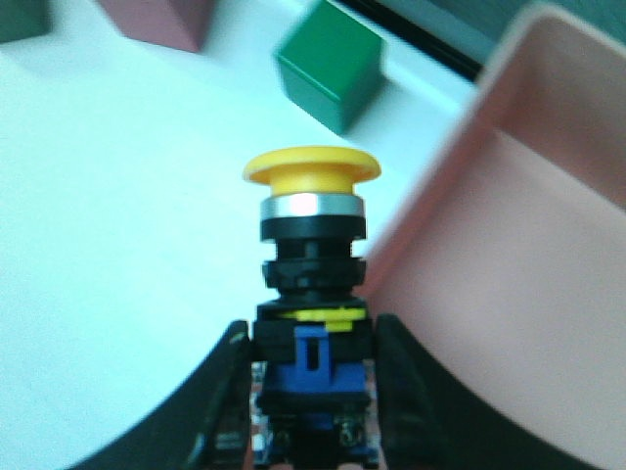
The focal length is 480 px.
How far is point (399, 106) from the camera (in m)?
0.330
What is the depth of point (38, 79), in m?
0.350
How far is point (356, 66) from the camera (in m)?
0.283
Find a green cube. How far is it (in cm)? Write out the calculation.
Position in the image: (329, 58)
Endpoints: (289, 34), (371, 96)
Apparent size = sqrt((371 - 289)^2 + (96 - 34)^2) = 103 px
True size: about 6.6 cm
Distance = focal length * true size / apparent size = 480 * 6.6 / 103 = 30.8 cm
